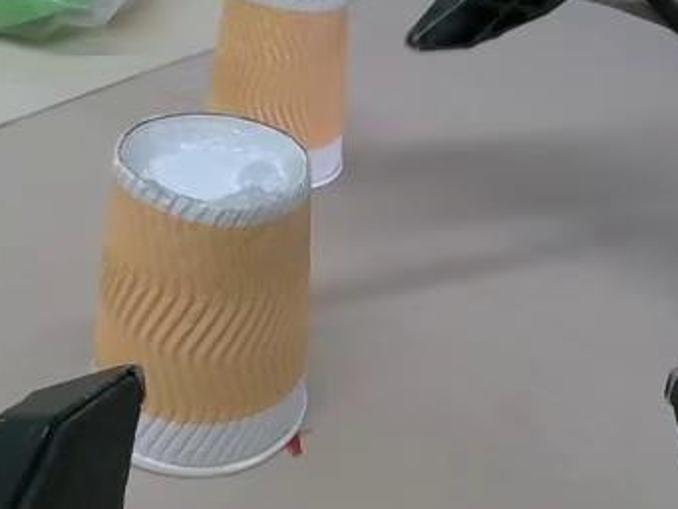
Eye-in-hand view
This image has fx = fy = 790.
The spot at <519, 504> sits 9 inches from the camera.
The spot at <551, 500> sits 9 inches from the camera.
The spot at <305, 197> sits 8 inches from the camera.
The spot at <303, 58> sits 14 inches from the camera.
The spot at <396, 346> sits 11 inches from the camera.
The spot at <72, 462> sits 3 inches from the camera.
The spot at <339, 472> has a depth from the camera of 9 inches.
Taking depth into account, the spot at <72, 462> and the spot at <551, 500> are 8 inches apart.
